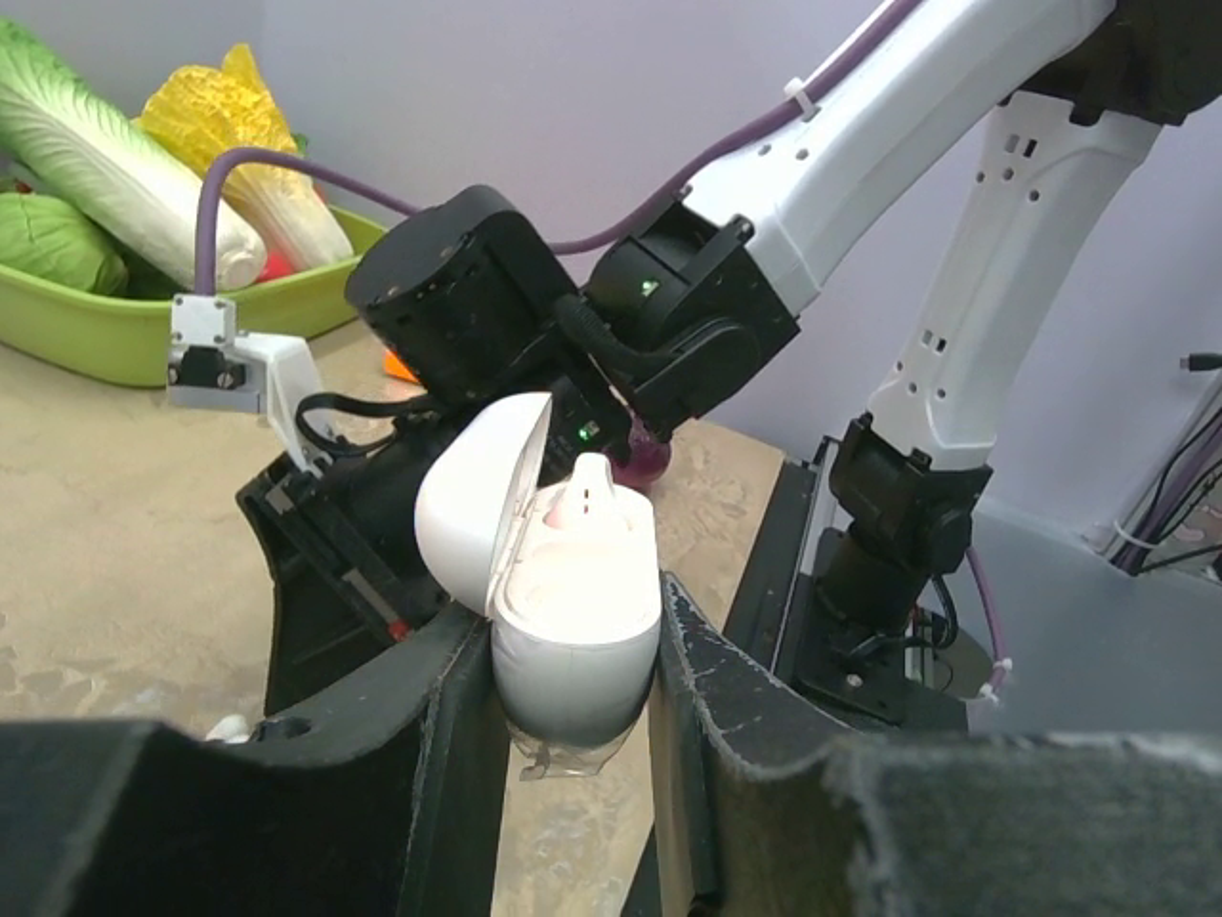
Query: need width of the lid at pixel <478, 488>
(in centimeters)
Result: 1.7 cm
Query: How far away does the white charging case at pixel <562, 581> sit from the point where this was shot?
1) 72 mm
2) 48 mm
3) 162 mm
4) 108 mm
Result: 4
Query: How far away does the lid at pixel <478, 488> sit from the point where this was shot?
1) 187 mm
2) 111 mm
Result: 2
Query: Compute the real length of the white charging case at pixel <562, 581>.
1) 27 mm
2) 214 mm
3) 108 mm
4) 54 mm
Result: 4
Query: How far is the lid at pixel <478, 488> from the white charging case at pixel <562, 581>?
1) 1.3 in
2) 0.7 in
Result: 2
